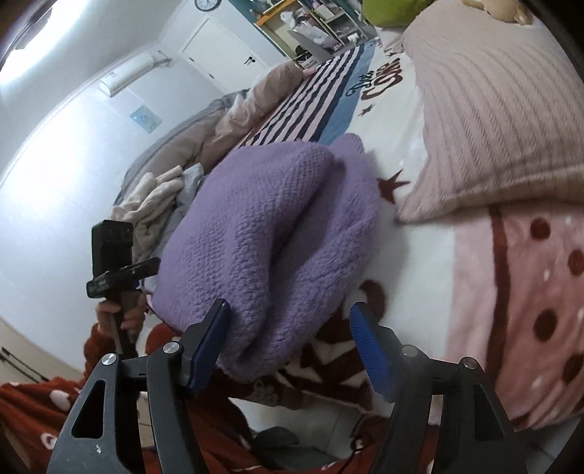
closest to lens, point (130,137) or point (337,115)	Point (337,115)
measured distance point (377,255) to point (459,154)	11.1 cm
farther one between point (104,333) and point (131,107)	Point (131,107)
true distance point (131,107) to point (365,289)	344.6 cm
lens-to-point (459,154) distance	13.1 cm
